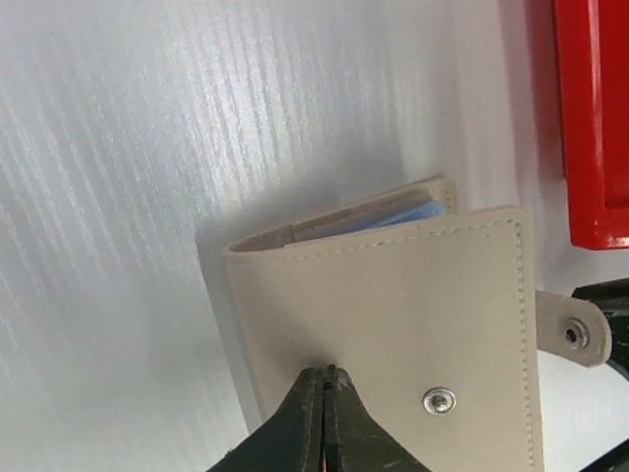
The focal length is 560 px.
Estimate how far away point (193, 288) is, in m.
0.15
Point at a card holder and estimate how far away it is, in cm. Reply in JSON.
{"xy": [421, 306], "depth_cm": 14.5}
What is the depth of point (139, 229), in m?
0.14
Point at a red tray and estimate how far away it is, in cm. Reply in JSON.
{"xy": [615, 13], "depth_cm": 14.7}
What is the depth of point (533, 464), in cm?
15.7
